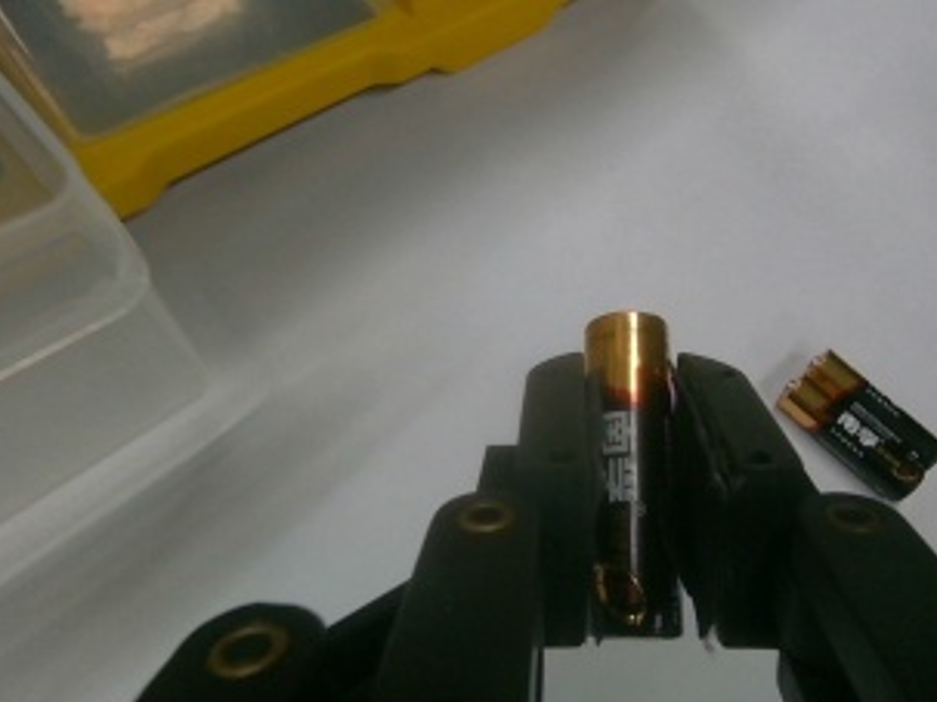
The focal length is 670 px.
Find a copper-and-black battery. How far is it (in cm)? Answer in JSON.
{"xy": [626, 360], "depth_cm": 9.9}
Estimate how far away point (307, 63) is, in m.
0.214
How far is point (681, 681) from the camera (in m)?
0.183
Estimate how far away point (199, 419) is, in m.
0.185
